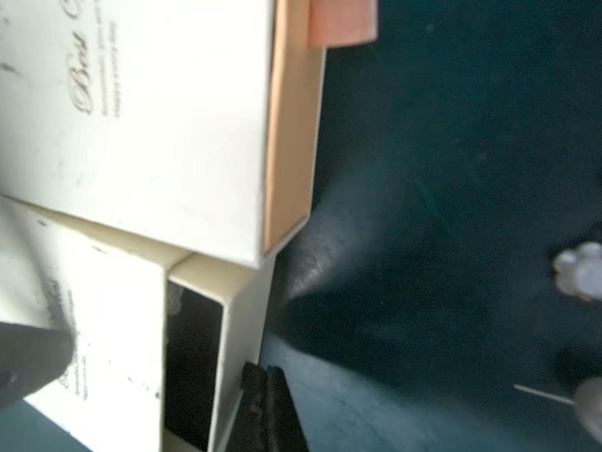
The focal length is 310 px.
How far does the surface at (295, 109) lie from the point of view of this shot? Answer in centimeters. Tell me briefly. Somewhere near 6.7 cm.
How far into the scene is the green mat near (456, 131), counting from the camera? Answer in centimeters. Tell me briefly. Approximately 8.2 cm.
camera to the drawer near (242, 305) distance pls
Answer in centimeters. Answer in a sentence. It's about 8.1 cm away.
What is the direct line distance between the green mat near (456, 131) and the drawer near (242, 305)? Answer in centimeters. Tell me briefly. Around 6.6 cm, point to point.
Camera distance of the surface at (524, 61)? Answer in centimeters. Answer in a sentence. It's roughly 7.5 cm from the lens.
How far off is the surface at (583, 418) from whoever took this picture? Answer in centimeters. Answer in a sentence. It's 8.7 cm away.
